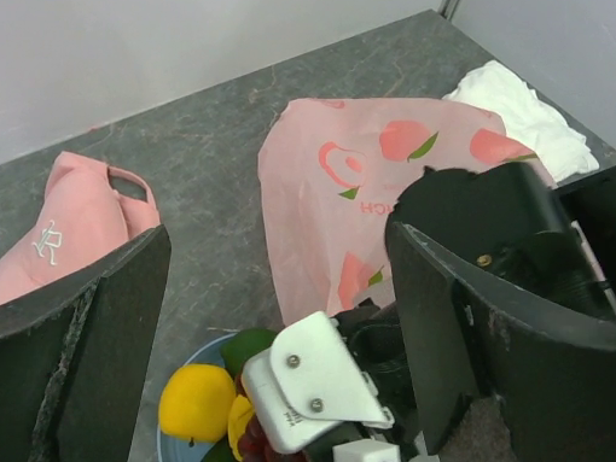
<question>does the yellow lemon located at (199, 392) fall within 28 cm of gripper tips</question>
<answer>No</answer>
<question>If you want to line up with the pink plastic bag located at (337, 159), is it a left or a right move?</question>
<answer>Right</answer>
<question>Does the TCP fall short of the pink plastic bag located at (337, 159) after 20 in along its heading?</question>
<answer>No</answer>
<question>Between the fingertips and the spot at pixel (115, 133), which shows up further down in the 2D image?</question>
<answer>The fingertips</answer>
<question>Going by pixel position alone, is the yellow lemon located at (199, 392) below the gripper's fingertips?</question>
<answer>Yes</answer>
